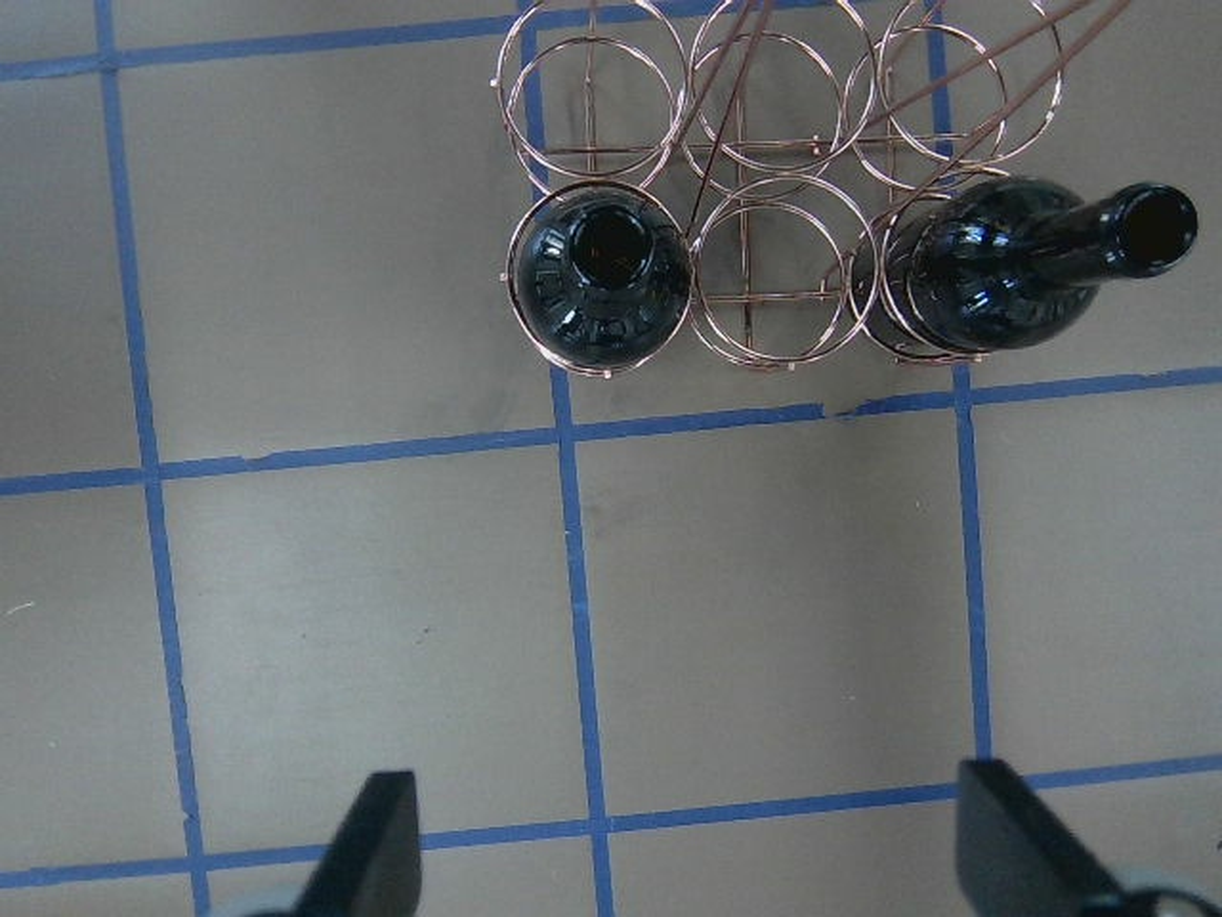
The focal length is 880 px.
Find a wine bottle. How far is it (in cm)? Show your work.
Location: (1003, 266)
Edges: (1032, 180), (1032, 344)
Apparent size = 344 - 180 = 164 px
Physical size ≈ 6.6 cm
Depth = focal length · physical size / apparent size = 880 · 6.6 / 164 = 35.4 cm
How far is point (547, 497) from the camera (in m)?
0.526
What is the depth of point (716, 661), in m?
0.534
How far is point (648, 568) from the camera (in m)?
0.529
